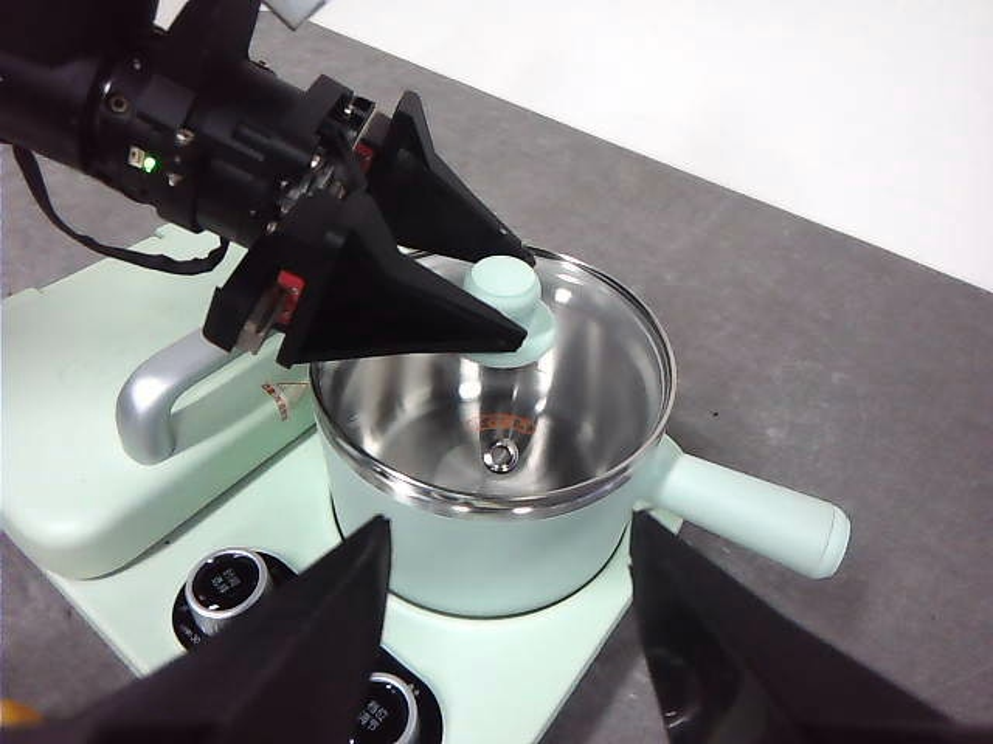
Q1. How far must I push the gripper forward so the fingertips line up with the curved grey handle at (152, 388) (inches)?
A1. 7.0 in.

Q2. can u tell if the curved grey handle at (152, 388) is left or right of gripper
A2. Left.

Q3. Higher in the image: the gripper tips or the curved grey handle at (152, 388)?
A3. The curved grey handle at (152, 388).

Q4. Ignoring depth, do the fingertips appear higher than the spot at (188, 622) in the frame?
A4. Yes.

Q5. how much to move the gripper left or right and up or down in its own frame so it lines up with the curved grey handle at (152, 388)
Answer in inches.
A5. 6.1 in left / 1.8 in down.

